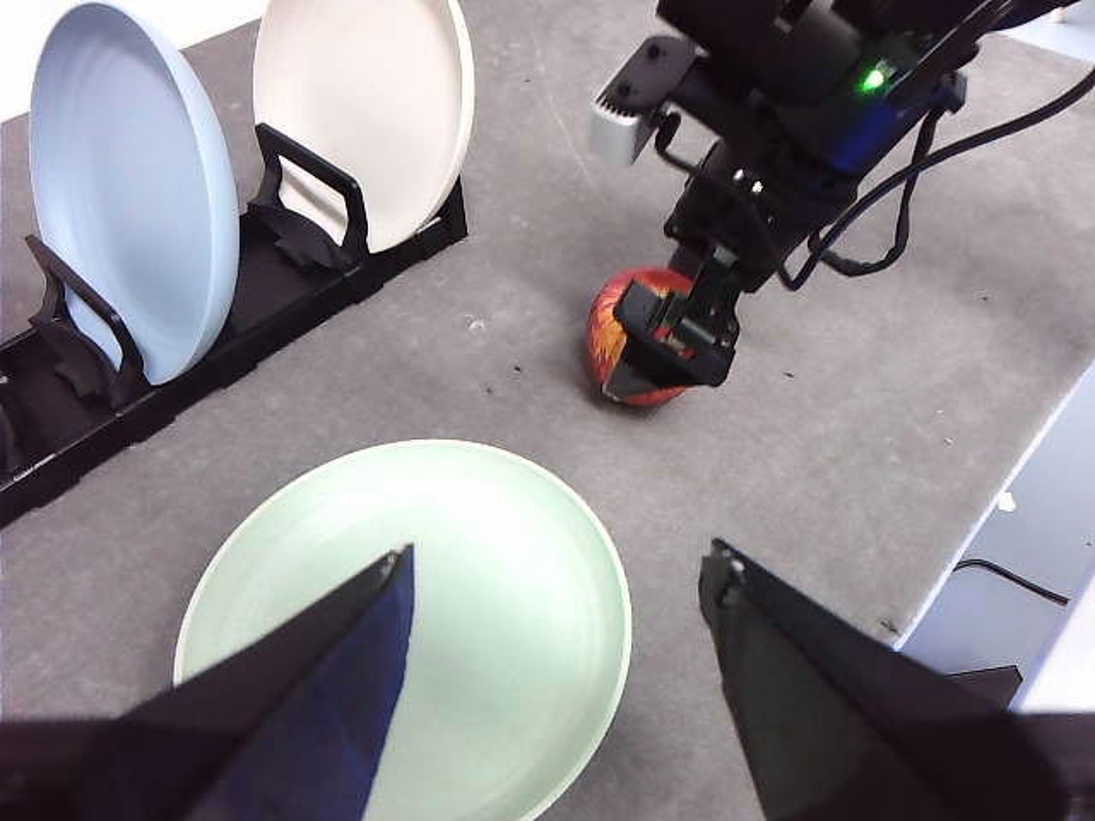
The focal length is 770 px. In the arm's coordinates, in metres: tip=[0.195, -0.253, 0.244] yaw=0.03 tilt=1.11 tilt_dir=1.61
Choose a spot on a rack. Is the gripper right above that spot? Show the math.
Rack: pixel (207, 351)
Spot straight below the gripper: below the image
Error right in the image ≈ -0.192 m
Error up in the image ≈ 0.240 m
Image right, in the arm's axes = (cos(yaw), sin(yaw)) = (cos(0.03), sin(0.03)) = (1.000, 0.030)
Image up, in the arm's axes = (-sin(yaw), cos(yaw)) = (-0.030, 1.000)
Move = error right × image right + error up × image up = -0.192 × (1.000, 0.030) + 0.240 × (-0.030, 1.000) = (-0.199, 0.234) m
New position = tip + move = (0.195, -0.253) + (-0.199, 0.234) = (-0.004, -0.019) m
Distance to move = √((-0.199)² + 0.234²) = 0.307 m
Lined up (within 0.02 m)? 0.307 ≥ 0.02, so no
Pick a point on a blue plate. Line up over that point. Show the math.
Blue plate: pixel (129, 180)
Spot straight below the gripper: below the image
Error right in the image ≈ -0.247 m
Error up in the image ≈ 0.332 m
Image right, in the arm's axes = (cos(yaw), sin(yaw)) = (cos(0.03), sin(0.03)) = (1.000, 0.030)
Image up, in the arm's axes = (-sin(yaw), cos(yaw)) = (-0.030, 1.000)
Move = error right × image right + error up × image up = -0.247 × (1.000, 0.030) + 0.332 × (-0.030, 1.000) = (-0.257, 0.325) m
New position = tip + move = (0.195, -0.253) + (-0.257, 0.325) = (-0.062, 0.072) m
Distance to move = √((-0.257)² + 0.325²) = 0.414 m
Lined up to begin with (within 0.02 m)? 0.414 ≥ 0.02, so no
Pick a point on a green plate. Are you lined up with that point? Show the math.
Green plate: pixel (464, 599)
Spot straight below the gripper: below the image
Error right in the image ≈ -0.049 m
Error up in the image ≈ 0.121 m
Image right, in the arm's axes = (cos(yaw), sin(yaw)) = (cos(0.03), sin(0.03)) = (1.000, 0.030)
Image up, in the arm's axes = (-sin(yaw), cos(yaw)) = (-0.030, 1.000)
Move = error right × image right + error up × image up = -0.049 × (1.000, 0.030) + 0.121 × (-0.030, 1.000) = (-0.053, 0.120) m
New position = tip + move = (0.195, -0.253) + (-0.053, 0.120) = (0.142, -0.133) m
Distance to move = √((-0.053)² + 0.120²) = 0.131 m
Lined up (within 0.02 m)? 0.131 ≥ 0.02, so no
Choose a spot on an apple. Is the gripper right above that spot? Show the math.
Apple: pixel (620, 342)
Spot straight below the gripper: below the image
Error right in the image ≈ 0.031 m
Error up in the image ≈ 0.242 m
Image right, in the arm's axes = (cos(yaw), sin(yaw)) = (cos(0.03), sin(0.03)) = (1.000, 0.030)
Image up, in the arm's axes = (-sin(yaw), cos(yaw)) = (-0.030, 1.000)
Move = error right × image right + error up × image up = 0.031 × (1.000, 0.030) + 0.242 × (-0.030, 1.000) = (0.024, 0.243) m
New position = tip + move = (0.195, -0.253) + (0.024, 0.243) = (0.219, -0.010) m
Distance to move = √(0.024² + 0.243²) = 0.244 m
Lined up (within 0.02 m)? 0.244 ≥ 0.02, so no
